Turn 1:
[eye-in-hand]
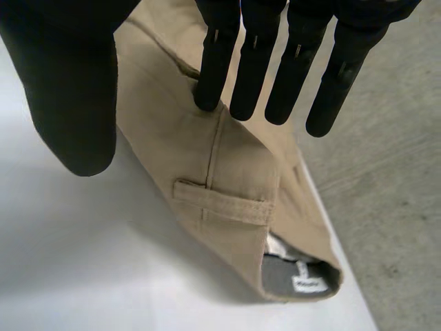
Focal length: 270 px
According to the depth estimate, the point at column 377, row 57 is 64.6 centimetres from the camera.
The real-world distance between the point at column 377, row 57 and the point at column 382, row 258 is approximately 46.2 centimetres.
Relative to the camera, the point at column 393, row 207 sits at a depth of 55.8 centimetres.
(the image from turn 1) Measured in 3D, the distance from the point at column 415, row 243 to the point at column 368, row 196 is 12.2 centimetres.
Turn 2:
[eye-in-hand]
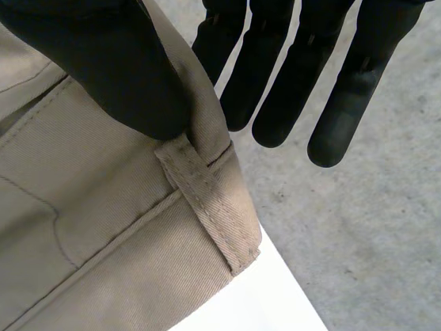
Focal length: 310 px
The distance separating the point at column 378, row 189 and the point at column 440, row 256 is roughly 15.7 centimetres.
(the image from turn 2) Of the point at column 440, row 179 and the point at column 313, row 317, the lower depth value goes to the point at column 440, row 179.
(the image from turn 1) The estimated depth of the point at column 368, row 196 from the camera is 59.0 centimetres.
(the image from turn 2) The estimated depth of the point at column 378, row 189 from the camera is 59.0 centimetres.
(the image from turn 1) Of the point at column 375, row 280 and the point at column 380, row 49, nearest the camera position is the point at column 375, row 280.
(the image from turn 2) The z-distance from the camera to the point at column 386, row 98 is 57.1 centimetres.
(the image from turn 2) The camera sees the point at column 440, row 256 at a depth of 55.4 centimetres.
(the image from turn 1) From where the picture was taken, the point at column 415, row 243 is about 52.1 centimetres away.
